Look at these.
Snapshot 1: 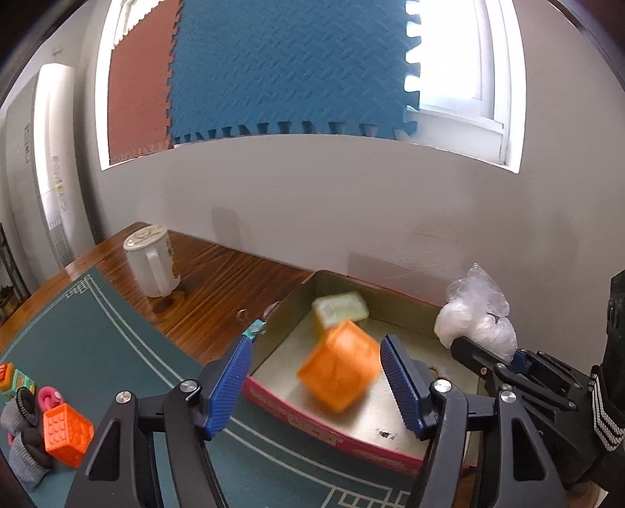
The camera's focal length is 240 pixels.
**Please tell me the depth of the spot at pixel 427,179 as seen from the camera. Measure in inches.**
9.7 inches, roughly.

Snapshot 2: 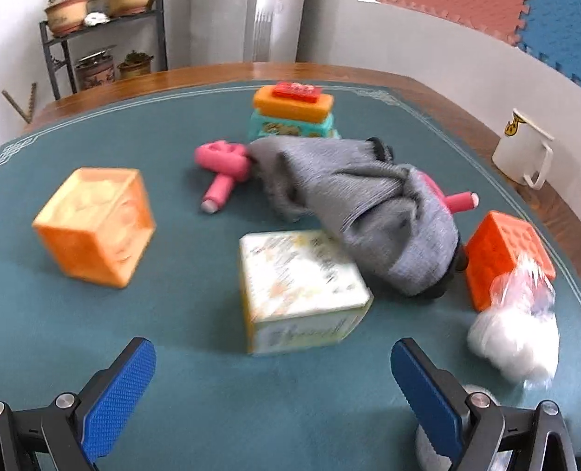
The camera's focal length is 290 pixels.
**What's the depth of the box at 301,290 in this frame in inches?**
About 4.4 inches.

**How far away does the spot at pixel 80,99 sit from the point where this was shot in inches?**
Roughly 15.9 inches from the viewpoint.

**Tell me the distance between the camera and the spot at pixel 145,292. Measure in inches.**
Depth: 6.0 inches.

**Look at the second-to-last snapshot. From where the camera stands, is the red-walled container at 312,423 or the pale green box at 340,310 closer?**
The red-walled container is nearer.

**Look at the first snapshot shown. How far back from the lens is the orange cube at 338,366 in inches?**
It's roughly 7.3 inches from the lens.

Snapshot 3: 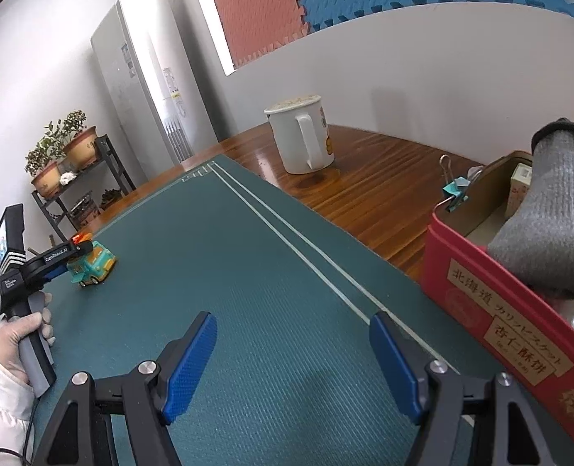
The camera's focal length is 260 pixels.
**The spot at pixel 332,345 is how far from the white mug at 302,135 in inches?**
Around 10.1 inches, point to point.

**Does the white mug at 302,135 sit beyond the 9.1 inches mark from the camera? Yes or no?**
Yes.

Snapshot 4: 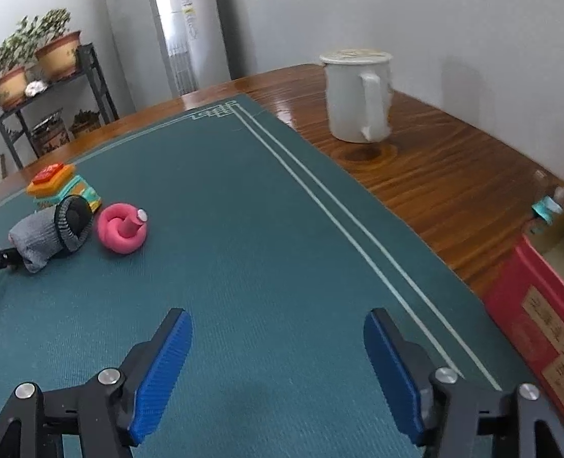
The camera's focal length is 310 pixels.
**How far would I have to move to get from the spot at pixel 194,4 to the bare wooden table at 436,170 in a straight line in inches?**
It comes to 49.7 inches.

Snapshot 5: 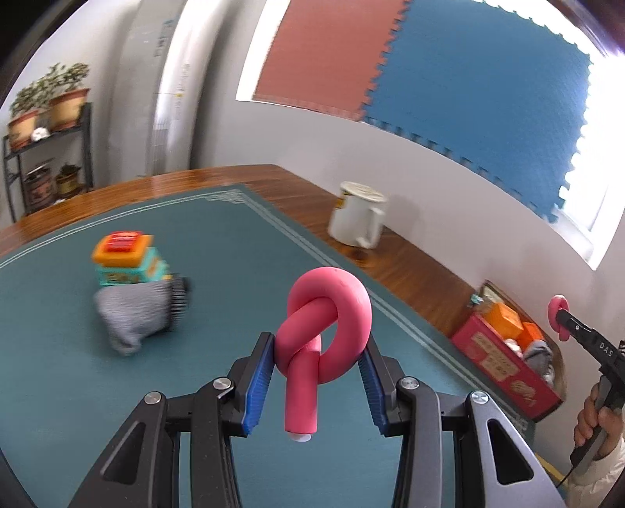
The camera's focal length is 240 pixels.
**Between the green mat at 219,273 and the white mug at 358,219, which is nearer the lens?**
The green mat is in front.

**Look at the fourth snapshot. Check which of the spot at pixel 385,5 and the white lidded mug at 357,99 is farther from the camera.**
It would be the spot at pixel 385,5.

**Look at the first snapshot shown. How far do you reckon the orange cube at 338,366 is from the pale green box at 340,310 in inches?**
I'd say 3.1 inches.

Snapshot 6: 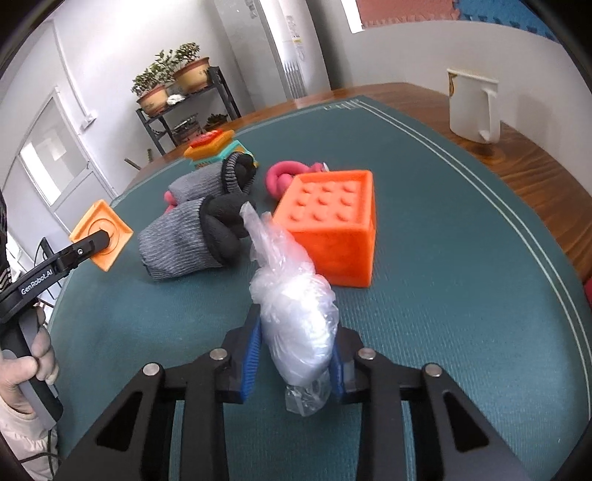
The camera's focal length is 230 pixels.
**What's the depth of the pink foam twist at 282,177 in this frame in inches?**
Looks like 7.8 inches.

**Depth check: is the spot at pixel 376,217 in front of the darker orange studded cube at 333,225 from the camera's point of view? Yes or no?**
No.

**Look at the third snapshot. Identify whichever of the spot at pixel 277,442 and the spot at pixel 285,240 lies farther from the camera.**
I'd go with the spot at pixel 285,240.

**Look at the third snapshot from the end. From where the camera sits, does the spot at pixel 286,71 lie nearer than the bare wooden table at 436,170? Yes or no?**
No.

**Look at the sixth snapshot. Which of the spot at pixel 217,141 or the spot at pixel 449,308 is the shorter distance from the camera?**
The spot at pixel 449,308, I think.

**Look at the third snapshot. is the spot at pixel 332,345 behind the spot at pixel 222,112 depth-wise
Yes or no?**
No.

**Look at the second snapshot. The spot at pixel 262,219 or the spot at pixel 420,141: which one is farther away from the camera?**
The spot at pixel 420,141, it's more distant.

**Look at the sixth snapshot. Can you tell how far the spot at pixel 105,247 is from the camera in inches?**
Somewhere near 6.3 inches.

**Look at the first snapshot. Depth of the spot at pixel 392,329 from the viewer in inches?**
11.5 inches or so.

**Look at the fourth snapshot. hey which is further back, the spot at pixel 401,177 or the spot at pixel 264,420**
The spot at pixel 401,177, I'd say.

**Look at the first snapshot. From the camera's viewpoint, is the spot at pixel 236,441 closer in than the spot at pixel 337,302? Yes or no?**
Yes.

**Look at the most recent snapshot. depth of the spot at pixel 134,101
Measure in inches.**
Looks like 47.3 inches.

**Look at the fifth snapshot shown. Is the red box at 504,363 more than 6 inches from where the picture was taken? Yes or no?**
Yes.

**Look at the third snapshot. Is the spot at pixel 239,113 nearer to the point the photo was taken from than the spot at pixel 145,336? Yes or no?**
No.

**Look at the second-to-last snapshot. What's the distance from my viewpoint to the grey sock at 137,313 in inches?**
It's about 6.4 inches away.

